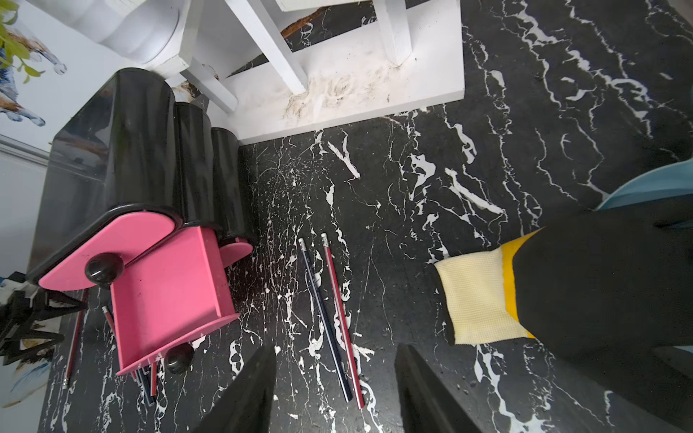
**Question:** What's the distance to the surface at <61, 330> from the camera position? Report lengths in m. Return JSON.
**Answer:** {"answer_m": 0.557}

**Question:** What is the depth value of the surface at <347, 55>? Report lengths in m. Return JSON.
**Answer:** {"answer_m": 0.378}

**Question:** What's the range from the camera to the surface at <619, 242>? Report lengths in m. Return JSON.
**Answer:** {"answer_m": 0.186}

